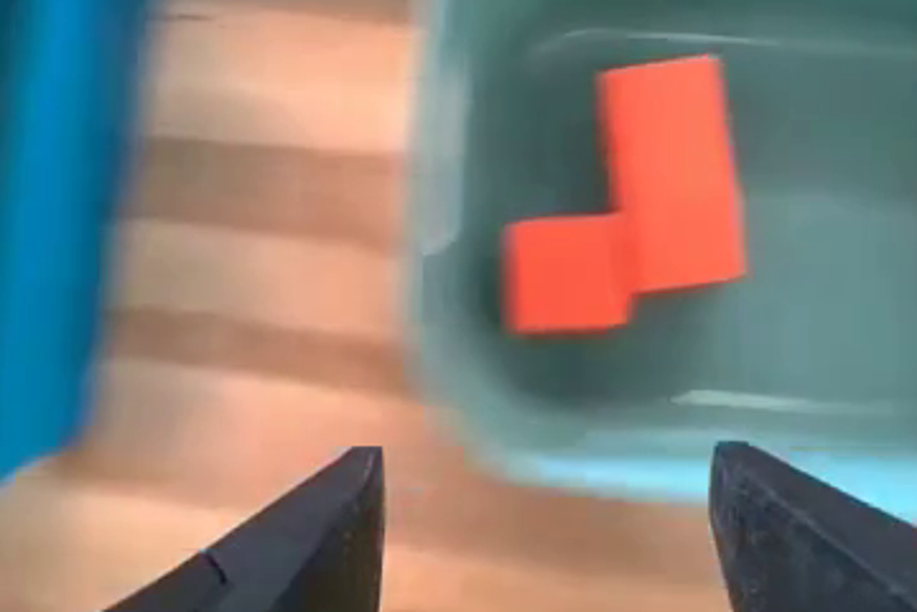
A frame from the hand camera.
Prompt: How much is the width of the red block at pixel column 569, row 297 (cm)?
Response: roughly 3.1 cm

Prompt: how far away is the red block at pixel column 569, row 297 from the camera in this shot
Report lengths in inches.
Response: roughly 8.7 in

